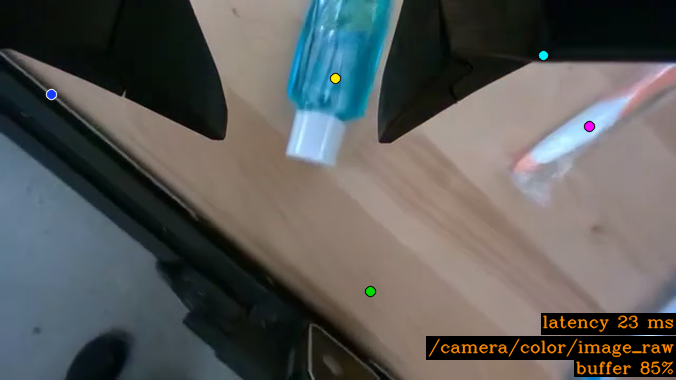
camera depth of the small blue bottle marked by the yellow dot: 14 cm
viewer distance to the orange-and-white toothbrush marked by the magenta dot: 17 cm
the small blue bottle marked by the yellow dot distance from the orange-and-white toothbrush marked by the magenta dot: 13 cm
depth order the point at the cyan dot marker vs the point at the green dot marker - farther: the point at the green dot marker
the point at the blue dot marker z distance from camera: 14 cm
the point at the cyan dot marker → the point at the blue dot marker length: 18 cm
